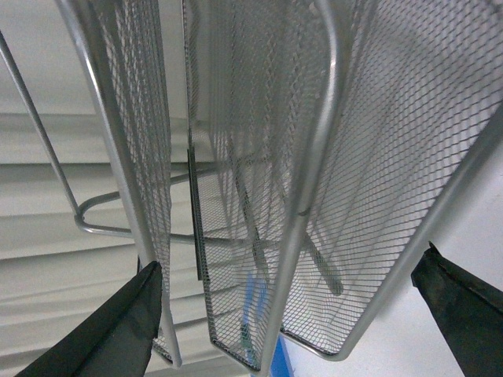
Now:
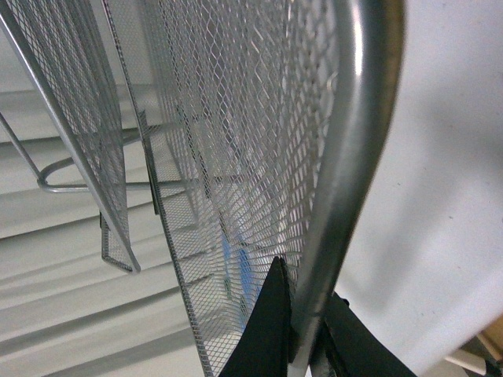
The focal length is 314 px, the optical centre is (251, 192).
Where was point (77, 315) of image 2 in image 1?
hidden
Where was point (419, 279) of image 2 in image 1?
out of view
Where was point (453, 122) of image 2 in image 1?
out of view
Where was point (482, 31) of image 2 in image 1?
out of view
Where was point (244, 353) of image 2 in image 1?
on the gripper
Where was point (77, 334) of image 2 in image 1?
hidden
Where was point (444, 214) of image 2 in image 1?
out of view
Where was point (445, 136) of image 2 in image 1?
out of view
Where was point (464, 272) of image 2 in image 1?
out of view
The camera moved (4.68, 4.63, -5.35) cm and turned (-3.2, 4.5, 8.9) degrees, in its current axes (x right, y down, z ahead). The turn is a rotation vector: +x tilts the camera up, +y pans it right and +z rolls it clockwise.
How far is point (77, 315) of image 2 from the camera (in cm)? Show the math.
In image 1: hidden, so can't triangulate
Depth by eye ≈ 71.0 cm
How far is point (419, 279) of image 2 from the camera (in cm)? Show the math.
In image 1: out of view, so can't triangulate
Depth by eye ≈ 16.4 cm
